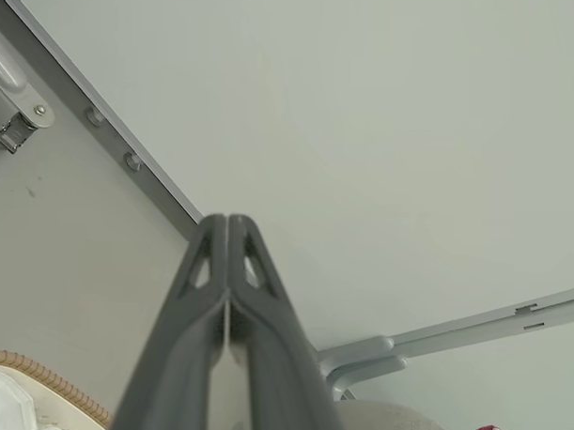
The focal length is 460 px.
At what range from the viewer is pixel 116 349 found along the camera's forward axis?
0.633 metres

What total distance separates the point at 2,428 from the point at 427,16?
2.100 feet

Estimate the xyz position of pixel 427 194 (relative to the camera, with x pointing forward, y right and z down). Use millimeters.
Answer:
(743, 215, -33)

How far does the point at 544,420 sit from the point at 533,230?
0.548 metres

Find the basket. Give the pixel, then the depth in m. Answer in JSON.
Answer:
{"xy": [25, 370], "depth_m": 0.356}

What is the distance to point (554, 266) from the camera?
817 millimetres

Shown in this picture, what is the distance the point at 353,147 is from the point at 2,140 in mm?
484

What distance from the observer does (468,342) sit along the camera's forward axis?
95.0 cm

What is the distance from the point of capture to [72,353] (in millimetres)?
567

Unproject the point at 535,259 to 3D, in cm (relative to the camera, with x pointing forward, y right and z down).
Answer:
(81.0, 40.1, 7.1)

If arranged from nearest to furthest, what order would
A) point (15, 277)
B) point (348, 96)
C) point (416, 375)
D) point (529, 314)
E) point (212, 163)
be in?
point (15, 277)
point (348, 96)
point (212, 163)
point (529, 314)
point (416, 375)

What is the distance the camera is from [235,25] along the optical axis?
59.9 cm

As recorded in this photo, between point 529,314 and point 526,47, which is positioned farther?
point 529,314

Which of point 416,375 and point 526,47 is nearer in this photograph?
point 526,47

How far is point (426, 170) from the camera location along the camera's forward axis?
0.717 metres

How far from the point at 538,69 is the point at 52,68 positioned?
711 millimetres

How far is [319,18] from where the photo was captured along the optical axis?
1.927ft

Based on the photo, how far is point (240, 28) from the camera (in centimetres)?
60.0
